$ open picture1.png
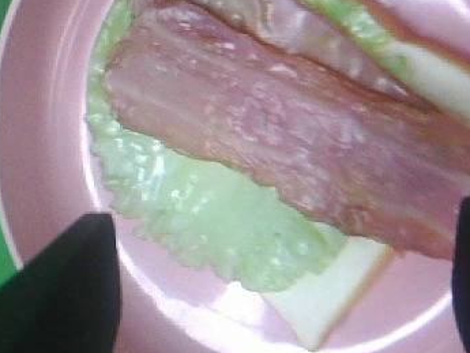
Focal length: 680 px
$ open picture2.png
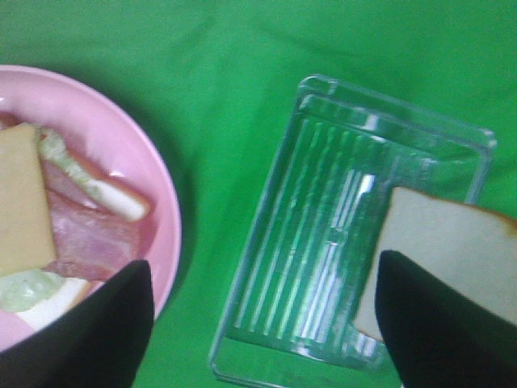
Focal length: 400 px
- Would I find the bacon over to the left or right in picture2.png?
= left
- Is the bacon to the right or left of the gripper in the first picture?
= right
